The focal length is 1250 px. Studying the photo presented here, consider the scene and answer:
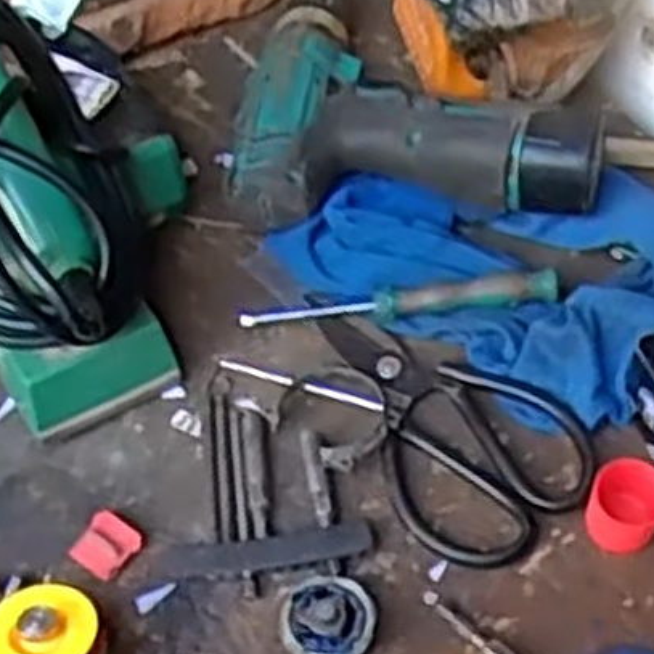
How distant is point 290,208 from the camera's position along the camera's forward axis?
2.164ft

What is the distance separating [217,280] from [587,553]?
9.42 inches

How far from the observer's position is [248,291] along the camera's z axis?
663 mm

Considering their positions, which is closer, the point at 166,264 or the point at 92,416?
the point at 92,416

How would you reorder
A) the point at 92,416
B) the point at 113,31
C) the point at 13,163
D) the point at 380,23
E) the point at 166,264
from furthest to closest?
the point at 113,31
the point at 380,23
the point at 166,264
the point at 92,416
the point at 13,163

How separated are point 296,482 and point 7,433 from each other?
13.9 cm

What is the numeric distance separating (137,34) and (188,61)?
0.182 m

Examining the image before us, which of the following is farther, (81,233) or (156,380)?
(156,380)

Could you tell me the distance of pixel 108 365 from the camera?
0.592 m

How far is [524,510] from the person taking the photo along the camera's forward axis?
58.9 centimetres

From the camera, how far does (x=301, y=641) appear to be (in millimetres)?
533

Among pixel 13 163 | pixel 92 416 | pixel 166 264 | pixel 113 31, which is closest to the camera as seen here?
pixel 13 163

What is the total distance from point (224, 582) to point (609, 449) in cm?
20.3

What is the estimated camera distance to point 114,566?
0.568 m

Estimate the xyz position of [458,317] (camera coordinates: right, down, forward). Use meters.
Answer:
(0.068, -0.005, 0.646)

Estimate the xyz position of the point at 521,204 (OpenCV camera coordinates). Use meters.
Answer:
(0.105, -0.066, 0.668)

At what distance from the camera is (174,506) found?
0.593 m

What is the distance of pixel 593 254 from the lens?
2.237 feet

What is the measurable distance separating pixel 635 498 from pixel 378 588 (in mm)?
130

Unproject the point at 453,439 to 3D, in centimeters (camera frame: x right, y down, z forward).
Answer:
(6.3, 5.6, 61.3)

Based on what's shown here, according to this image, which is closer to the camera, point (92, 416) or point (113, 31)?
point (92, 416)

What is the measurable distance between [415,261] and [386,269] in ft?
0.054

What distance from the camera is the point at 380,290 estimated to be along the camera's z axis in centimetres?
64.7
